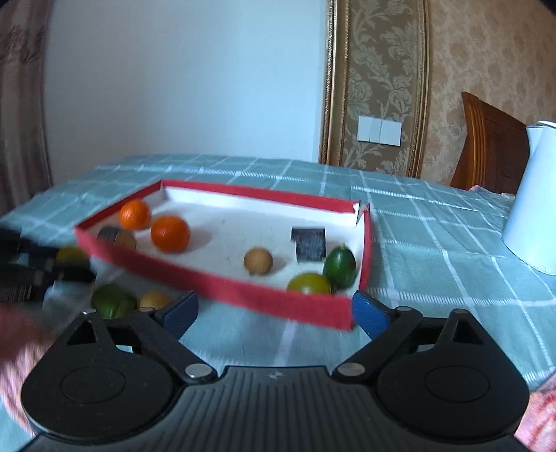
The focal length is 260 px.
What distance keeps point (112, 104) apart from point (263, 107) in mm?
628

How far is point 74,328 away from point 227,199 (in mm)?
322

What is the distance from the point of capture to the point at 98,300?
160 mm

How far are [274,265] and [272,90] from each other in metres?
0.796

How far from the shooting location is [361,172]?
2.006 ft

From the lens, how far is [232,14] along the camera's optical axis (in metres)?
0.690

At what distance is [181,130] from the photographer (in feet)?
2.936

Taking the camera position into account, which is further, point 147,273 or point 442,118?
point 442,118

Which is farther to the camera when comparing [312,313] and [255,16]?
[255,16]

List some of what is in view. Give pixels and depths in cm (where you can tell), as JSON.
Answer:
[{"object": "red-walled white tray", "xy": [222, 289], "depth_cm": 19.5}, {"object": "yellow fruit", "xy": [155, 300], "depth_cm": 17.3}, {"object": "white electric kettle", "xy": [532, 205]}, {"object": "green fruit", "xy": [111, 301], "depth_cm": 15.9}]

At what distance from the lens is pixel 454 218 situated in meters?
0.397

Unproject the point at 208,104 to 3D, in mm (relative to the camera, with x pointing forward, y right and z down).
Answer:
(856, -247, -468)

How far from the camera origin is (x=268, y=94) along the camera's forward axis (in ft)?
2.780

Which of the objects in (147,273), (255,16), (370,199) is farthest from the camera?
(255,16)

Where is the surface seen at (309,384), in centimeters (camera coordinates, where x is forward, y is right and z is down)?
(5.2, 0.8, 3.5)

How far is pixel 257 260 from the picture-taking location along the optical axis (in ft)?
0.769

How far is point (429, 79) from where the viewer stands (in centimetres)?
74.3
